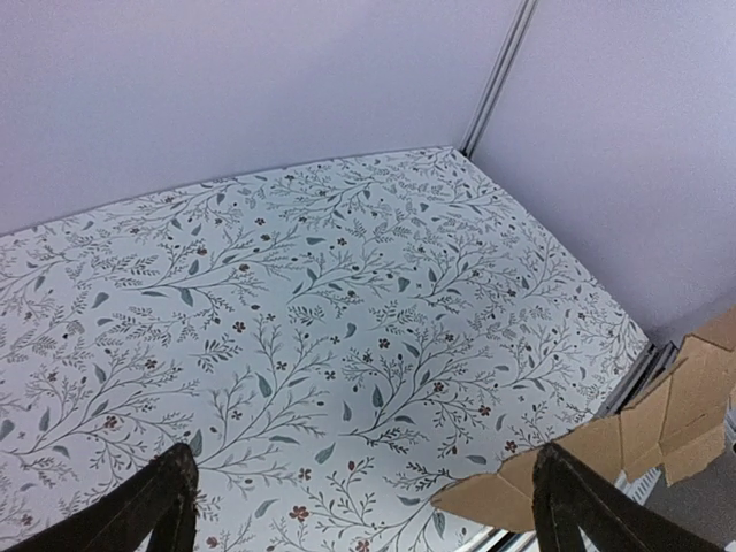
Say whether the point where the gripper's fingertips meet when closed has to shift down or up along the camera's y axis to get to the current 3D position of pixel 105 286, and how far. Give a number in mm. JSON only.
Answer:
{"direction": "up", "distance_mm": 29}

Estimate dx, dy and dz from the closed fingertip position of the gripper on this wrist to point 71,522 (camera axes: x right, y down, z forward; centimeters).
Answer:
(-5.6, -0.4, -4.3)

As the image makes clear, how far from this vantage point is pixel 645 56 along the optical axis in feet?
1.91

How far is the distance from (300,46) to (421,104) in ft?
1.16

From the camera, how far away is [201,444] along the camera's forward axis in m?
0.38

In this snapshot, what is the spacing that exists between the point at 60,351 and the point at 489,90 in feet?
3.49

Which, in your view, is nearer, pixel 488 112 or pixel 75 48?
pixel 75 48

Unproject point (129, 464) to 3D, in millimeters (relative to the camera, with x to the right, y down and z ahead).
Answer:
(-257, 212, 341)

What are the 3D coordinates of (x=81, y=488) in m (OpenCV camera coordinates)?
(-0.307, 0.236, 0.302)

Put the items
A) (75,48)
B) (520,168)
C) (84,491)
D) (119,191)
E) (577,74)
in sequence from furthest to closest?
(520,168), (577,74), (119,191), (75,48), (84,491)

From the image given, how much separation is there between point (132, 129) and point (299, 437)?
526mm

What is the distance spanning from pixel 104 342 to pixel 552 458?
1.697ft

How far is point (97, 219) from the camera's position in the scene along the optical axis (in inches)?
21.92

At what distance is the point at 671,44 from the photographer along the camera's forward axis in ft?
1.72

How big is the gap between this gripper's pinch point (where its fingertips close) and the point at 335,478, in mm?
353

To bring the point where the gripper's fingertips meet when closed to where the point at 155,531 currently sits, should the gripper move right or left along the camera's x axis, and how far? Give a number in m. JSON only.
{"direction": "left", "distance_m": 0.053}

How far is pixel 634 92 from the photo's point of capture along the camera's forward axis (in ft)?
2.08

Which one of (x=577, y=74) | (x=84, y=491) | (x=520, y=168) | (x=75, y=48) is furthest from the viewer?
(x=520, y=168)

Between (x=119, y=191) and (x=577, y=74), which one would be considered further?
(x=577, y=74)

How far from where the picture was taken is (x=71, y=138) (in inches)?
18.48

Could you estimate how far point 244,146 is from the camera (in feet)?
2.24

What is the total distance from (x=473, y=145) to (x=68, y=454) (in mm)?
1117

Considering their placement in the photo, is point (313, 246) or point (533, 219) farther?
point (533, 219)

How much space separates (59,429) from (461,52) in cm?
100.4

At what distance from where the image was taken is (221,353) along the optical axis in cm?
46.5

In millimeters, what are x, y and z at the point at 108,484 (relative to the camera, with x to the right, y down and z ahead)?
(-276, 231, 317)

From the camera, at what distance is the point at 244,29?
0.52m
